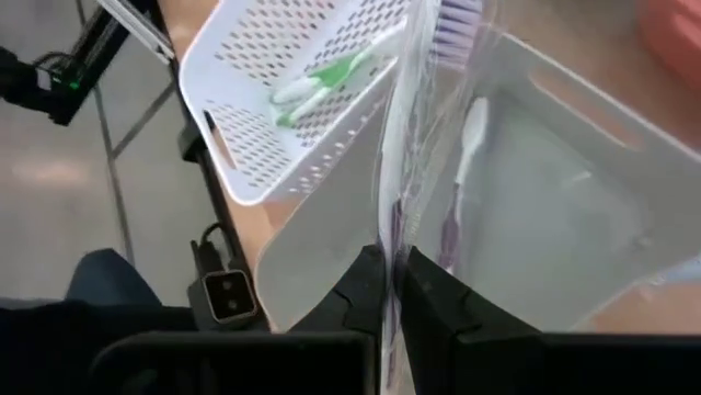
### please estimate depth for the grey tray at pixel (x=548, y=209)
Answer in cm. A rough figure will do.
21cm

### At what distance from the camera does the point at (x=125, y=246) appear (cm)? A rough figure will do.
190cm

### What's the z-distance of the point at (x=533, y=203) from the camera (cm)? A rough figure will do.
22cm

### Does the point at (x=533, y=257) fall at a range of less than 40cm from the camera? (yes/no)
yes

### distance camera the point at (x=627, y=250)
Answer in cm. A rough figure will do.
19cm

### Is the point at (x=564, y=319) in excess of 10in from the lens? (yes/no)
no

